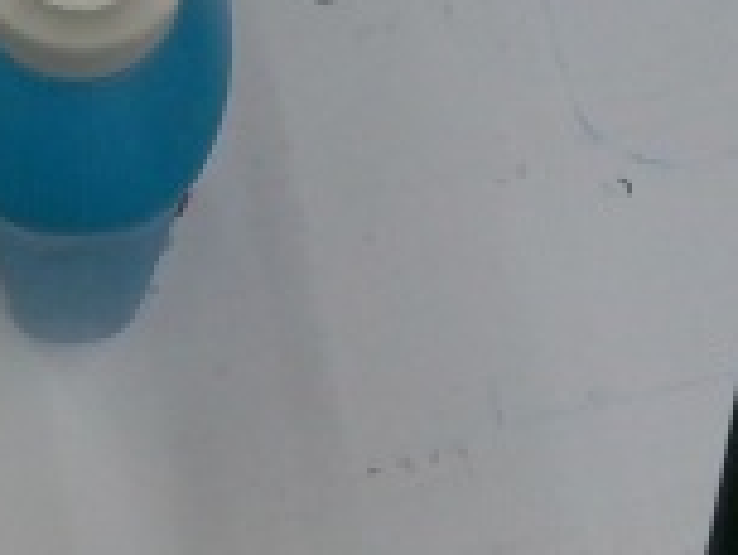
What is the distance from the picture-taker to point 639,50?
37.0cm

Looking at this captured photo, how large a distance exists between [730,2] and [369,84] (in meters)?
0.126

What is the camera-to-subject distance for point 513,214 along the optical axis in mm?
350

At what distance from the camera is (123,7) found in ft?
0.461

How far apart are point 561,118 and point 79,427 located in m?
0.183

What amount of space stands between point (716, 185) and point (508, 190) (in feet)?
0.227

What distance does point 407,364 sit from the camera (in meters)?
0.333

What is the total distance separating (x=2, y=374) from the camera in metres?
0.300

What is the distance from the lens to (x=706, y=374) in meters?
0.359

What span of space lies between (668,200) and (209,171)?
148 millimetres

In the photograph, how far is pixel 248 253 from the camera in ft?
1.067

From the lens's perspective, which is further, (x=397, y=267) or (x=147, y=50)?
(x=397, y=267)

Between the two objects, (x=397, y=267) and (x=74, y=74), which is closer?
(x=74, y=74)

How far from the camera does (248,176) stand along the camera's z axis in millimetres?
329

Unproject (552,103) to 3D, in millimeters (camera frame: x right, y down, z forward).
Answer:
(56, -55, 359)

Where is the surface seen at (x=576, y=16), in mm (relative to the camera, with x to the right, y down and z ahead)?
(64, -84, 366)

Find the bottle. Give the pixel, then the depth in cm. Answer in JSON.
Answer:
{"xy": [74, 45], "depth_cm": 14.1}
